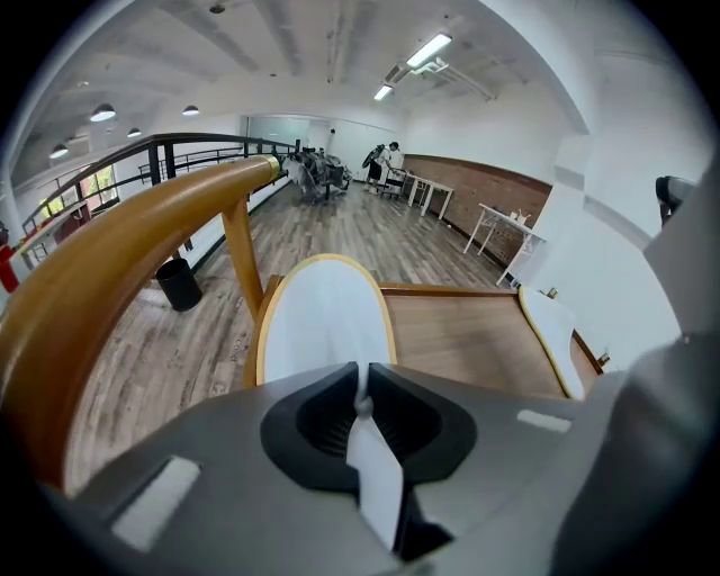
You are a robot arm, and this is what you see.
Input: How far is point (341, 151) from me, looking through this camera?
Output: 5.05 m
Input: How far is point (474, 155) from me, looking through this camera?
Output: 2.45 m
Input: How far is point (453, 215) from me, looking through this camera?
Output: 3.28 m
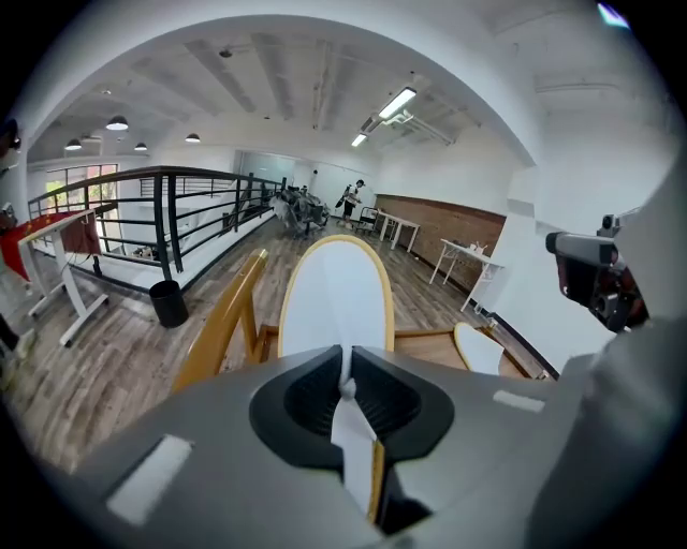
Input: How far is point (332, 150) from me, looking through this camera?
Output: 4.85 m
Input: How far is point (368, 152) from me, looking through this camera?
Output: 4.98 m
Input: How far is point (250, 337) from me, looking through this camera?
Output: 0.22 m
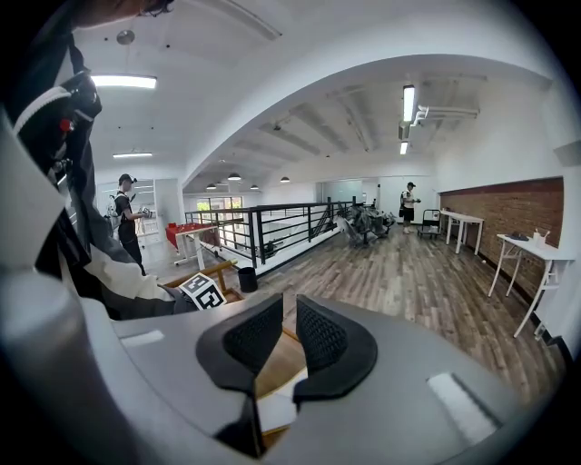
Input: How far is point (191, 167) from me, looking through this camera?
Output: 3.44 m
Input: How far is point (313, 271) from me, looking through this camera?
Output: 2.03 m
Input: How far is point (392, 255) from me, looking through this camera?
Output: 2.26 m
